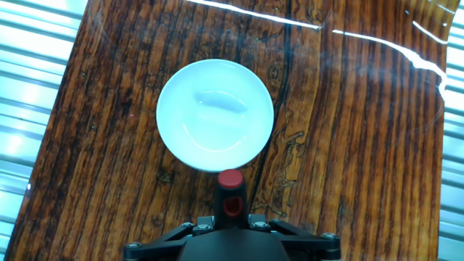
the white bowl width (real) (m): 0.15
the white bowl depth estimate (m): 0.50
